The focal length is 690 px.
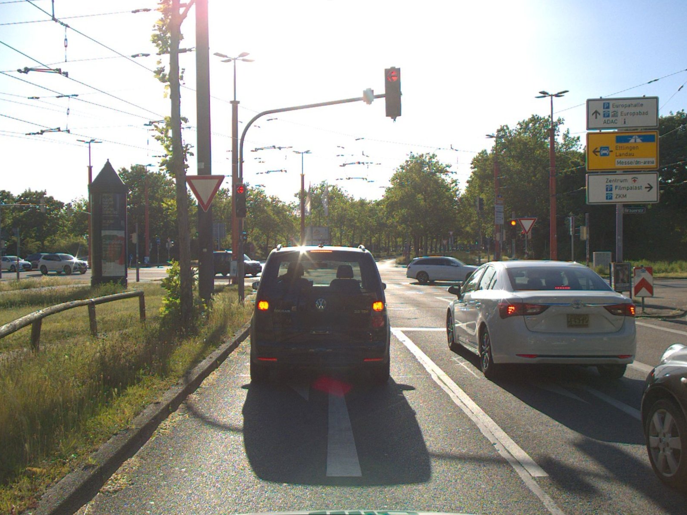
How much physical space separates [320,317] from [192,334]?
436 cm

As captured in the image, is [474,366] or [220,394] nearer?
[220,394]

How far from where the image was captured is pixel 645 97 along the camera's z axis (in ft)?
73.4

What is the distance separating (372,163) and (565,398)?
31.8 metres

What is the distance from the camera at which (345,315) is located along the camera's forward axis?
8073 mm

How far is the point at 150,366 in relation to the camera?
8.28 meters

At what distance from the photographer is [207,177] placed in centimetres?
1437

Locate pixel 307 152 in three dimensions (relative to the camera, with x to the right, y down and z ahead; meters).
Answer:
(-4.11, -11.50, 79.63)

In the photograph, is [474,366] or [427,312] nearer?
[474,366]

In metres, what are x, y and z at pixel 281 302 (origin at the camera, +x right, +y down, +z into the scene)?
(-0.72, 0.49, 7.97)

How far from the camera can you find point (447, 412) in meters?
7.00

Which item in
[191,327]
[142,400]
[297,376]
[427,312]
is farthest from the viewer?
[427,312]

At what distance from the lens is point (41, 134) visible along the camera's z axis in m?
21.7

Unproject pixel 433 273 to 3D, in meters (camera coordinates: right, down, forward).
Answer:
(5.18, 0.89, 40.26)

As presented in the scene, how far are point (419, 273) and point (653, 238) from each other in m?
38.0

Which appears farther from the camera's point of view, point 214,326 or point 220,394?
point 214,326

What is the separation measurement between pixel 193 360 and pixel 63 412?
359 cm

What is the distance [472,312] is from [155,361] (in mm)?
4556

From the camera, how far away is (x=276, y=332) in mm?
8088

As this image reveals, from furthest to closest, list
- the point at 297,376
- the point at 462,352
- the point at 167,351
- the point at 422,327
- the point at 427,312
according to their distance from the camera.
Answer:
the point at 427,312 > the point at 422,327 > the point at 462,352 > the point at 167,351 > the point at 297,376

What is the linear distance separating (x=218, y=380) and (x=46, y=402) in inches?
108

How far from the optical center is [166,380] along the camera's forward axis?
7.60 meters

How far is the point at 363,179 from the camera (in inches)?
1433
